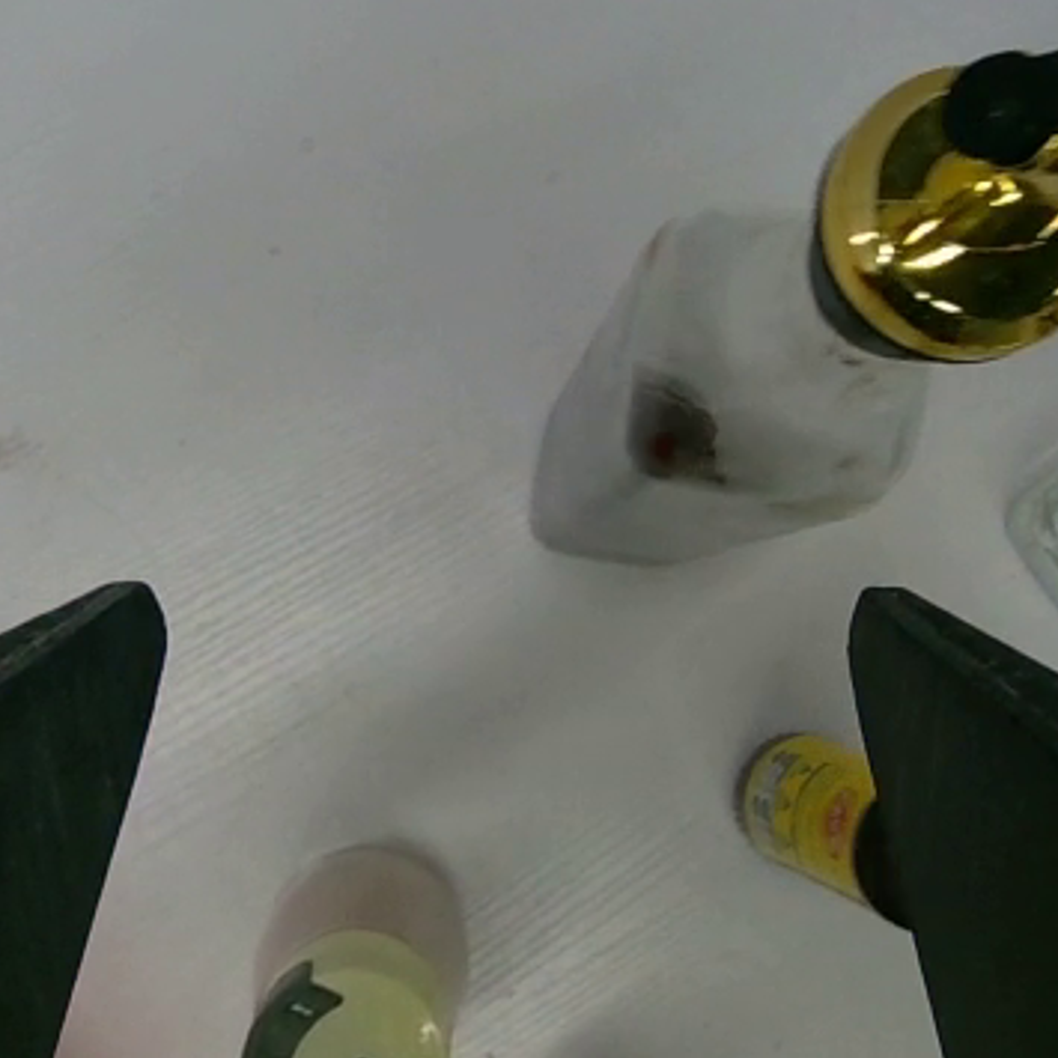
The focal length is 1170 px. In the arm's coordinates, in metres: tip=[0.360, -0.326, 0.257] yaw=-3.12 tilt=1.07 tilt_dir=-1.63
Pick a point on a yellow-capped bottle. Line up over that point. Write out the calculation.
Yellow-capped bottle: pixel (743, 403)
Spot straight below the gripper: (429, 656)
Error right in the picture ≈ 0.042 m
Error up in the picture ≈ 0.035 m
Picture right, in the arm's axes = (cos(yaw), sin(yaw)) = (cos(-3.12), sin(-3.12)) = (-1.000, -0.022)
Picture up, in the arm's axes = (-sin(yaw), cos(yaw)) = (0.022, -1.000)
Move = error right × picture right + error up × picture up = 0.042 × (-1.000, -0.022) + 0.035 × (0.022, -1.000) = (-0.041, -0.036) m
New position = tip + move = (0.360, -0.326) + (-0.041, -0.036) = (0.319, -0.362) m
Length of the move = √((-0.041)² + (-0.036)²) = 0.055 m
Lined up to begin with (within 0.02 m)? 0.055 ≥ 0.02, so no
